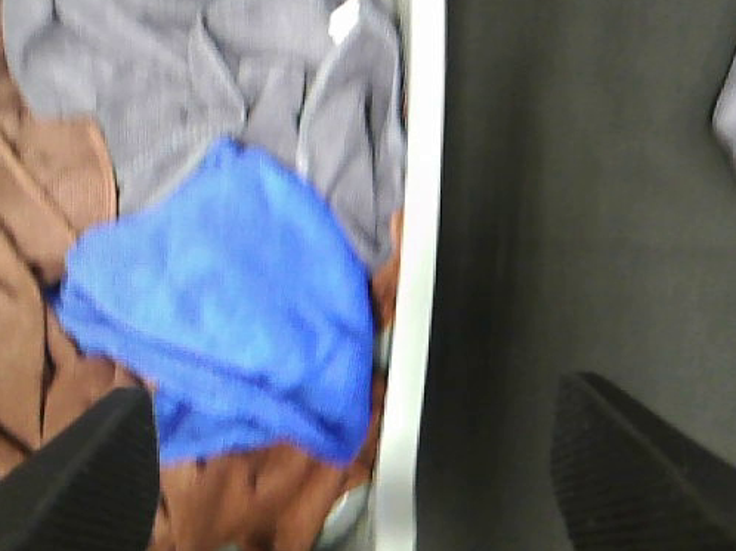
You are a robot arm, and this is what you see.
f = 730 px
depth of point x=362, y=387 (inches): 13.0
Distance (point x=591, y=473, point x=170, y=454) (inches): 9.3
more distant of point x=591, y=473 / point x=676, y=101: point x=676, y=101
depth at point x=175, y=145 (inches): 13.7
